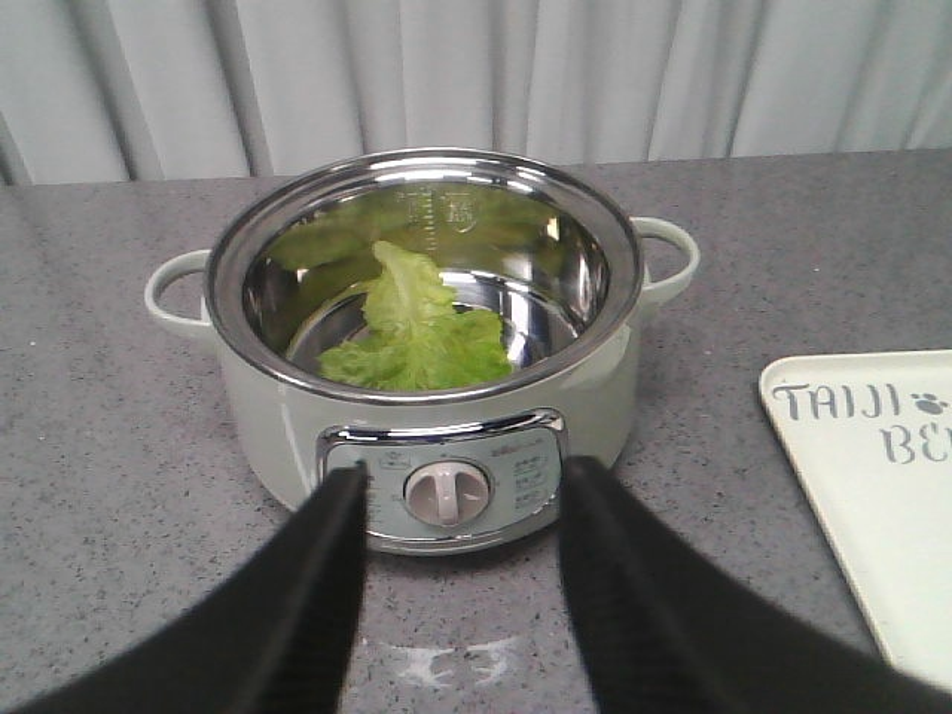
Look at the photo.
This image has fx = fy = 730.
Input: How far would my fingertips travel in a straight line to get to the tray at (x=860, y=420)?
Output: 43.0 cm.
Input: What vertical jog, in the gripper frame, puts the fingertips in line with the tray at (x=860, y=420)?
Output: Down 15.5 cm.
